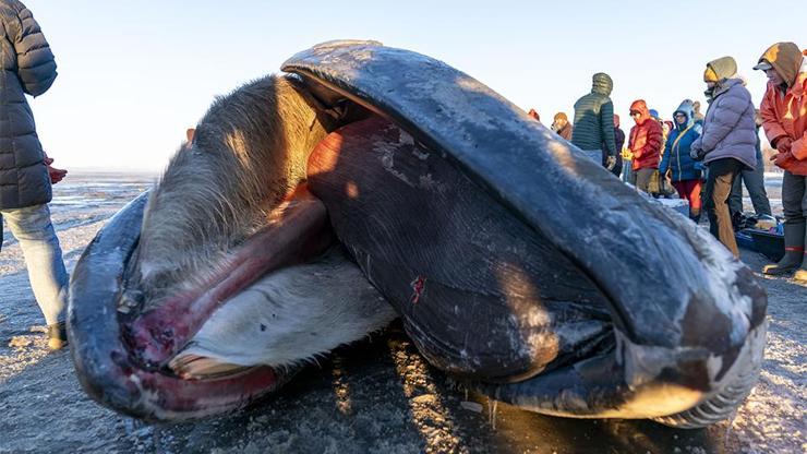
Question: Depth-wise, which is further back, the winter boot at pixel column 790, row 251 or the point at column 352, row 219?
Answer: It's the winter boot at pixel column 790, row 251.

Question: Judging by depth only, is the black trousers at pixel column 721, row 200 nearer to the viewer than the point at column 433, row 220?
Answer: No

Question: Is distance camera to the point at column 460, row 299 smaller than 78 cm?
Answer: No

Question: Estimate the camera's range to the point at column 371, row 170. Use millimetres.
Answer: Roughly 1826 mm.

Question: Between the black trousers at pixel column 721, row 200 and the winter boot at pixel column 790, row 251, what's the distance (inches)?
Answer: Around 22.3 in.

